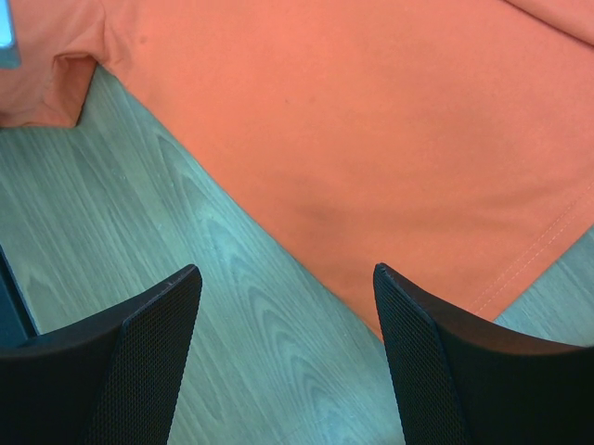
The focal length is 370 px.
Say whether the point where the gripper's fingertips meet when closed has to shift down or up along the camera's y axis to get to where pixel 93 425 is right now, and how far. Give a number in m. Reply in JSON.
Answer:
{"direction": "down", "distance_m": 0.022}

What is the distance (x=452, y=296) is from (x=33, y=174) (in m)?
0.380

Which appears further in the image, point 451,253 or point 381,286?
point 451,253

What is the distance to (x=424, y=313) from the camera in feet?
0.304

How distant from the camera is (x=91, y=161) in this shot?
1.074ft

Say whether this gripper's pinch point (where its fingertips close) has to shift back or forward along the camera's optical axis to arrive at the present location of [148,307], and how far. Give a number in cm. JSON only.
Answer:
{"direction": "back", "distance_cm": 4.9}

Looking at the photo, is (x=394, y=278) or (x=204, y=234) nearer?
(x=394, y=278)

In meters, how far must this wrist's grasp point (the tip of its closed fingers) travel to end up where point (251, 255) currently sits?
0.143

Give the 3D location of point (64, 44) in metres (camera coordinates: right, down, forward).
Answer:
(-0.227, -0.173, 0.347)

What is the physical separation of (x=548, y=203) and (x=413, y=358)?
216 mm

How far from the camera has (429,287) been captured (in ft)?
0.854

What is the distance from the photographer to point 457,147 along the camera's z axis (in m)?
0.266

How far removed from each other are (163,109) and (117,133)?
49 mm

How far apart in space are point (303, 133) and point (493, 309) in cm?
18.9

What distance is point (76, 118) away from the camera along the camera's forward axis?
33.1 cm

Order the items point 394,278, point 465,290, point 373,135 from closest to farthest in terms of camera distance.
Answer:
point 394,278 < point 465,290 < point 373,135

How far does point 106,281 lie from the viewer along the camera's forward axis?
311 millimetres

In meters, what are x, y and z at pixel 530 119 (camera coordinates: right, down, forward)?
(0.168, -0.077, 0.261)

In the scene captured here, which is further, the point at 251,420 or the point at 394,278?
the point at 251,420

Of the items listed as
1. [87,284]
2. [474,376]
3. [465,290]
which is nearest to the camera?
[474,376]

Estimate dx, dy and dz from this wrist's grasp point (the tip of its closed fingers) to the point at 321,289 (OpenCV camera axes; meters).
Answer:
(0.023, 0.030, 0.127)

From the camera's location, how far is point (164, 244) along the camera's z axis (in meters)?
0.304

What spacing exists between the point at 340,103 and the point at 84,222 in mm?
244

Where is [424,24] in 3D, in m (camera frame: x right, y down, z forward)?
(0.098, -0.157, 0.283)

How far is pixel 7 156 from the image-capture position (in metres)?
0.347

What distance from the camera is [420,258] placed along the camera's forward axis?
0.263m

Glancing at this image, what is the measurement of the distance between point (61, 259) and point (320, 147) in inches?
9.80
